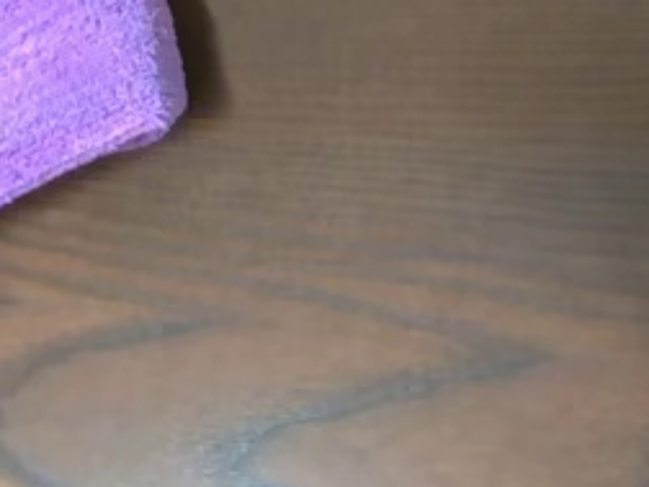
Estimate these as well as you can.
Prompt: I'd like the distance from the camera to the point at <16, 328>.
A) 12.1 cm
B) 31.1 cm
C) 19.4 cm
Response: B) 31.1 cm

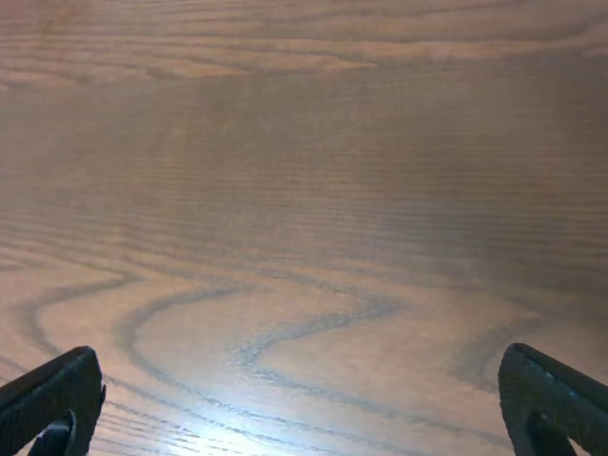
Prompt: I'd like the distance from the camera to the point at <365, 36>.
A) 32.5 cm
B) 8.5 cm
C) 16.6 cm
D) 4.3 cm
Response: A) 32.5 cm

